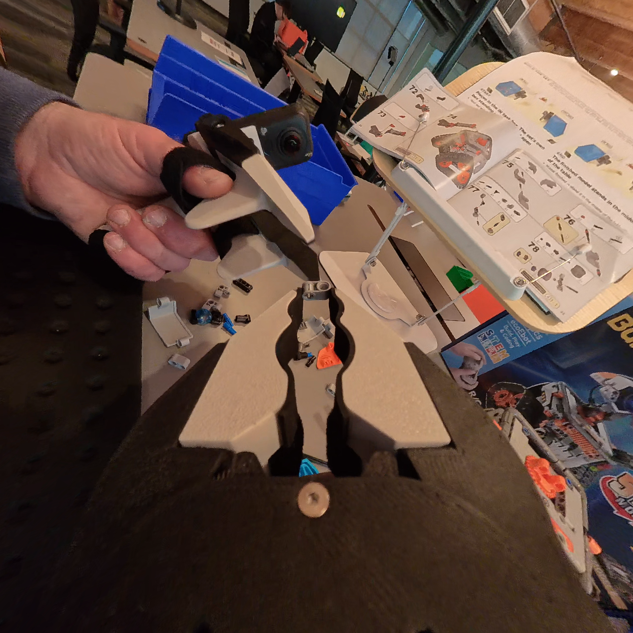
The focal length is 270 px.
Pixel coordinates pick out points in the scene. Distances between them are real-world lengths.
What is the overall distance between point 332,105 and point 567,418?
110.17 inches

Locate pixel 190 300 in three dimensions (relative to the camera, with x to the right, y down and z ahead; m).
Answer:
(-0.131, -0.017, 0.274)

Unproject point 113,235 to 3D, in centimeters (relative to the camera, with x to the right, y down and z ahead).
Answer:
(-13.8, -5.5, 18.0)

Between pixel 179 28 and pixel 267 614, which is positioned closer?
pixel 267 614

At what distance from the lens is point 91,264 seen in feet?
0.73

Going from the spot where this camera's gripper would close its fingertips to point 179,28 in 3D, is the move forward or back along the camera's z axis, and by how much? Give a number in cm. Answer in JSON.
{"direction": "forward", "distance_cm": 156.5}

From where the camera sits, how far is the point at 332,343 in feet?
1.07

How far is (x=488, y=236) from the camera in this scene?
0.30m

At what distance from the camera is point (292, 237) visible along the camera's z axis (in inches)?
7.45

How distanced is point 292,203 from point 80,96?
0.45 metres

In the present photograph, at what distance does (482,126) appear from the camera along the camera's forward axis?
324 mm

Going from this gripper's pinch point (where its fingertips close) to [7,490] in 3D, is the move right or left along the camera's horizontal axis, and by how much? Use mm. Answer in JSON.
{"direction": "left", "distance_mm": 157}

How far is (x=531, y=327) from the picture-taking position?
0.29 metres

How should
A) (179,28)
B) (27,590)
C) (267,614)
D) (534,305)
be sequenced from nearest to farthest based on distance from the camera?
(267,614)
(27,590)
(534,305)
(179,28)

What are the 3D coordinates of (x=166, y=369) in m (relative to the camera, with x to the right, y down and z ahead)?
(-0.127, 0.045, 0.225)

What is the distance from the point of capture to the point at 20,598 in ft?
0.39

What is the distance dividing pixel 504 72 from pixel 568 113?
0.10 m

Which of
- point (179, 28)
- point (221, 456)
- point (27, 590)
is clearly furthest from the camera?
point (179, 28)

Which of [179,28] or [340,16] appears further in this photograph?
[340,16]

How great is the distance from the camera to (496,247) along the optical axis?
30.1cm

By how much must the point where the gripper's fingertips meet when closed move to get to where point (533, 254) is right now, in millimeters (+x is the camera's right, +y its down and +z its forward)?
(243, -55, 145)

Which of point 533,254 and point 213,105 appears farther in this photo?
point 213,105

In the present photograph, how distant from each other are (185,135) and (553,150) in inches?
16.31

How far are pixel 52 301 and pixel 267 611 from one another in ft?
0.81

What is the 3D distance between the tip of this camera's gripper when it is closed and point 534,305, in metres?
0.28

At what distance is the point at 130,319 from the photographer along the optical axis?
0.21m

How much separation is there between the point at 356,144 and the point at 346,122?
52.46 inches
